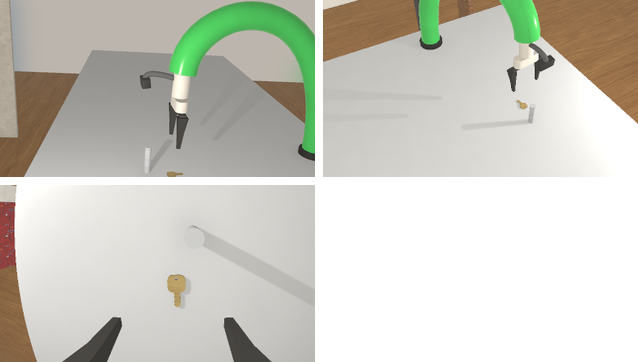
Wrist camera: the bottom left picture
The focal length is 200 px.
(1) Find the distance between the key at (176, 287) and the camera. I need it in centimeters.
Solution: 25.0 cm
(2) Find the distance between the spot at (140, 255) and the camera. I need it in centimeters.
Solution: 25.0 cm
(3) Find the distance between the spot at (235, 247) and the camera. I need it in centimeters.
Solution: 23.0 cm
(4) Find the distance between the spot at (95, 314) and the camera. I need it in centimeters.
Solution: 28.4 cm
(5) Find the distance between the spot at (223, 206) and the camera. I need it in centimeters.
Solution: 21.9 cm
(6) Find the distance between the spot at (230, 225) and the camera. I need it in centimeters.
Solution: 22.4 cm
